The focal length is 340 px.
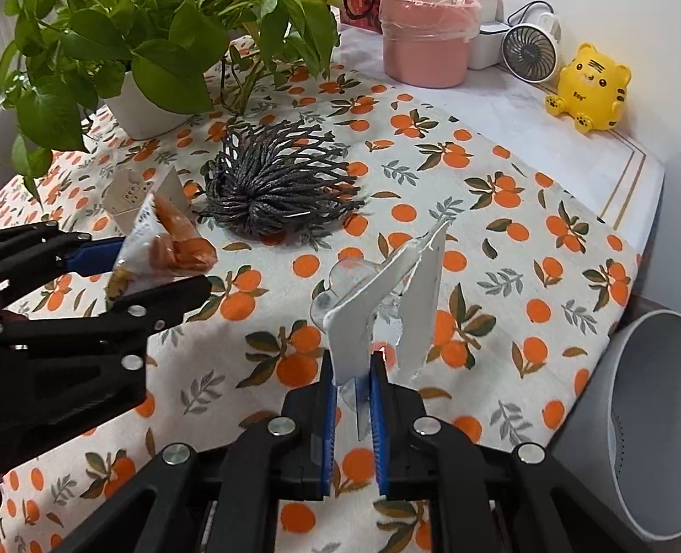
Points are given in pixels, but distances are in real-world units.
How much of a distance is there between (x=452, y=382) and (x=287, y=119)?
32.7cm

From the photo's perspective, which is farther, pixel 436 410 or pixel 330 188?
pixel 330 188

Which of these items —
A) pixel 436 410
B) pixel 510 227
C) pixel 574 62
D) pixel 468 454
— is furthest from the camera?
pixel 574 62

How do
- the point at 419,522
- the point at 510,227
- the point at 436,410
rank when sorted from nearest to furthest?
the point at 419,522 → the point at 436,410 → the point at 510,227

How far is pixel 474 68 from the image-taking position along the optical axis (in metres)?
0.436

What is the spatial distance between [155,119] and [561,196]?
0.485m

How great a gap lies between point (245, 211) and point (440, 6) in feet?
1.092

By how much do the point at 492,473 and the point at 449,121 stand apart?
1.239ft

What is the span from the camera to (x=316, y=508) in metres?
0.163

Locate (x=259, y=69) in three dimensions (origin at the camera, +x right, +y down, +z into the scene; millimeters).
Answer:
(-97, -243, 337)

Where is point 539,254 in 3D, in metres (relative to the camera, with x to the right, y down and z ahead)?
(0.165, -0.018, 0.248)

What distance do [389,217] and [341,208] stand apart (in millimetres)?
41

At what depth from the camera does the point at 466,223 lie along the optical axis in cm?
26.9

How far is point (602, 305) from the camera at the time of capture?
21.8 cm

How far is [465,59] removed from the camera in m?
0.374

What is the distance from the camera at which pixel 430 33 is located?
330 mm

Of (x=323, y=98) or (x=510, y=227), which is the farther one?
(x=323, y=98)

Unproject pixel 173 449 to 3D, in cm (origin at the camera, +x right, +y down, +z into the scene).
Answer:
(-3.9, 4.0, 6.4)

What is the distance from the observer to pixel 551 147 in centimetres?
33.0

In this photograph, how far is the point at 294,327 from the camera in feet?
0.750

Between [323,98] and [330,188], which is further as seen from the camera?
[323,98]

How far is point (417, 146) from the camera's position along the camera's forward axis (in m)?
0.320

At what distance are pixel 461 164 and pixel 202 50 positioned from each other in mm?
274
